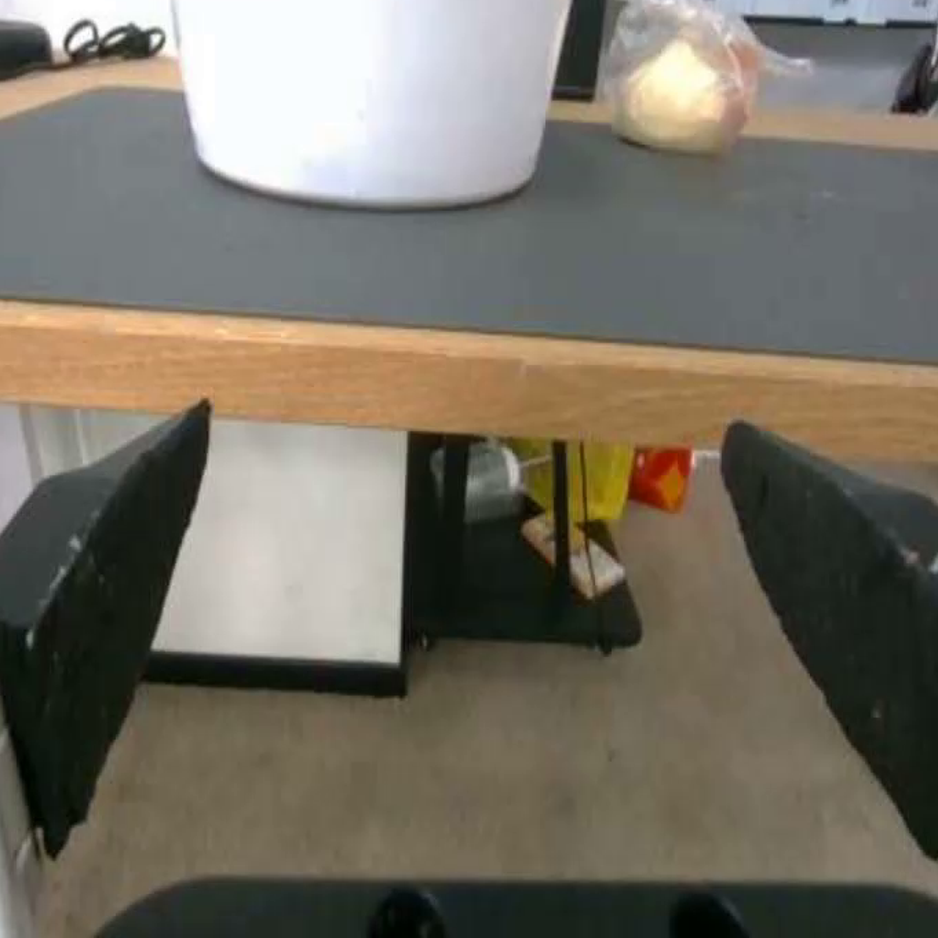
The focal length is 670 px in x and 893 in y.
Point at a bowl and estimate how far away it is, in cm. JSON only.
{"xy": [368, 72], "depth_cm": 28.6}
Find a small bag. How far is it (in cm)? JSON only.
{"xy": [678, 90], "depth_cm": 46.4}
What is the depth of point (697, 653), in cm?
128.5
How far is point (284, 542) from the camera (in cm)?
108.4
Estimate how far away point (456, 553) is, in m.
1.255
